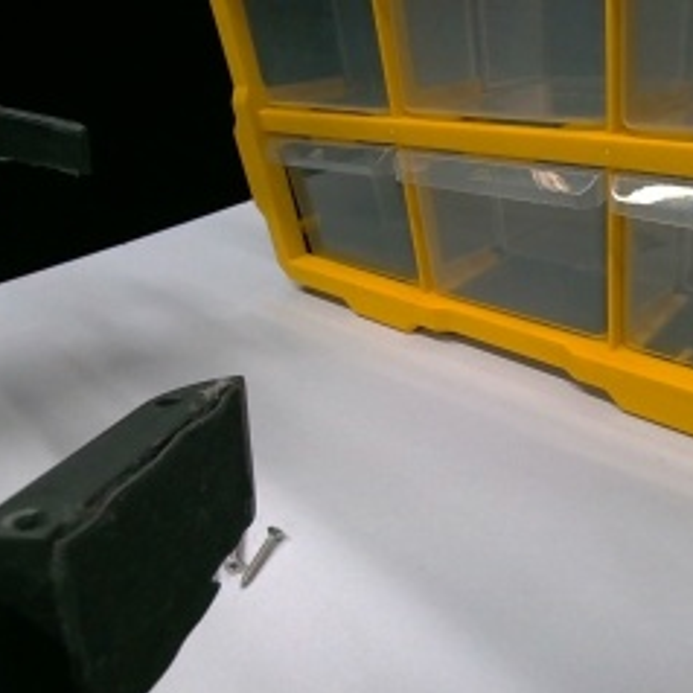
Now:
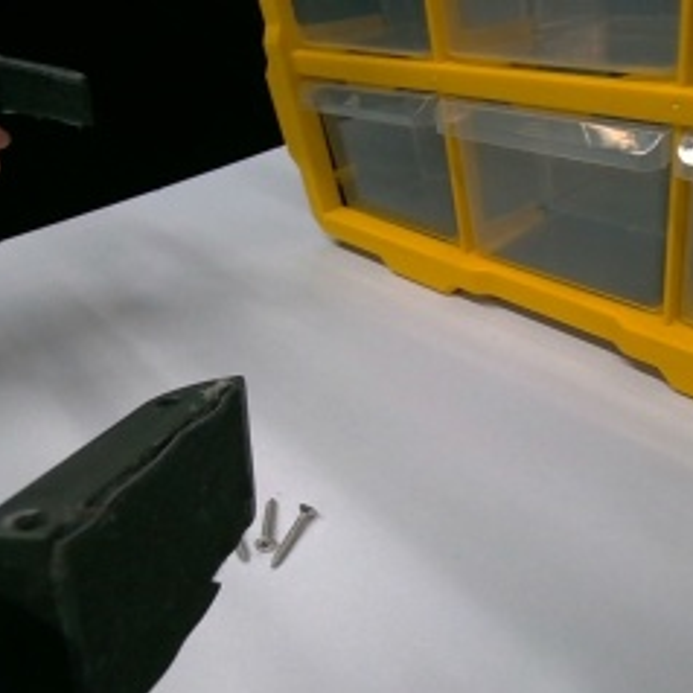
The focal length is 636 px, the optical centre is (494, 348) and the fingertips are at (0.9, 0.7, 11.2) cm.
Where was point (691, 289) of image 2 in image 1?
[633, 317]
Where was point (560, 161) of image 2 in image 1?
[508, 203]
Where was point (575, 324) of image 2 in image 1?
[528, 354]
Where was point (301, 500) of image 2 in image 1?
[269, 523]
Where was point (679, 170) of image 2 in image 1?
[614, 207]
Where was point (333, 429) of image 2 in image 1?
[301, 458]
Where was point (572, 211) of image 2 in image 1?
[524, 252]
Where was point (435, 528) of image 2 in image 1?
[400, 544]
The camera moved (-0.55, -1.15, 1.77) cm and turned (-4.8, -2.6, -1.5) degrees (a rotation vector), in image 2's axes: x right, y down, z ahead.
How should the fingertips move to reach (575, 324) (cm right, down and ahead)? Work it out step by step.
Match in image 1: (528, 354)
Lens distortion: small
Corrected for the turn = (528, 354) rotated by (4.8, 2.6, 1.5) degrees = (558, 302)
Shift in y = 302 - 324 = -22 px
Pixels from centre = 302 - 348 = -46 px
Depth = (focal length · move down - pixels from centre · move ahead) / shift = (636 · (-1.15) - (-46) · 1.77) / (-22) = (-731.4 - (-81.42)) / (-22) = -649.98 / (-22) = 29.5 cm
Right of the camera = (x - centre x) · depth / focal length = (575 - 494) · 29.5 / 636 = 3.8 cm
Down from the camera = (y - centre y) · depth / focal length = (324 - 348) · 29.5 / 636 = -1.1 cm
Offset = (right, down, depth) - fingertips = (3.8, -1.1, 29.5) - (0.9, 0.7, 11.2) = (2.9, -1.8, 18.3) cm
Would closing now pinch that exact spot? no
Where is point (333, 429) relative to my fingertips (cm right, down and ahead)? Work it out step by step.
Match in image 1: (301, 458)
Lens distortion: small
Corrected for the turn = (301, 458) rotated by (4.8, 2.6, 1.5) degrees = (332, 398)
Shift in y = 398 - 429 = -31 px
Pixels from centre = 398 - 348 = 50 px
Depth = (focal length · move down - pixels from centre · move ahead) / shift = (636 · (-1.15) - 50 · 1.77) / (-31) = (-731.4 - 88.5) / (-31) = -819.9 / (-31) = 26.4 cm
Right of the camera = (x - centre x) · depth / focal length = (333 - 494) · 26.4 / 636 = -6.7 cm
Down from the camera = (y - centre y) · depth / focal length = (429 - 348) · 26.4 / 636 = 3.4 cm
Offset = (right, down, depth) - fingertips = (-6.7, 3.4, 26.4) - (0.9, 0.7, 11.2) = (-7.6, 2.7, 15.2) cm
Would closing now pinch that exact spot? no
